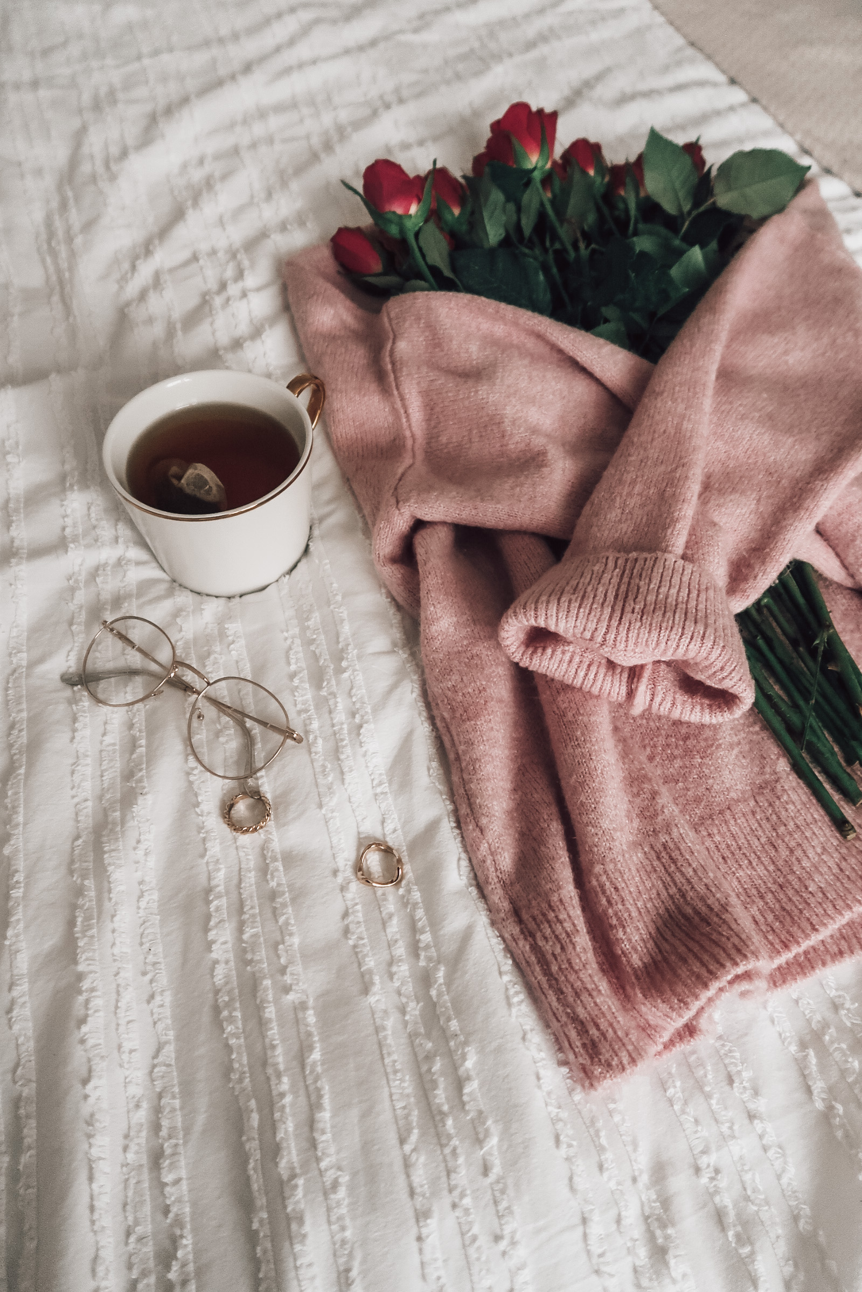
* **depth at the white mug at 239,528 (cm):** 45
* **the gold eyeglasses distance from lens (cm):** 47
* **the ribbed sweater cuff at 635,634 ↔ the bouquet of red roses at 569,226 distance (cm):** 31
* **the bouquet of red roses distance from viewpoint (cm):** 59
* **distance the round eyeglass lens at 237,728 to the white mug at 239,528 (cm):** 9
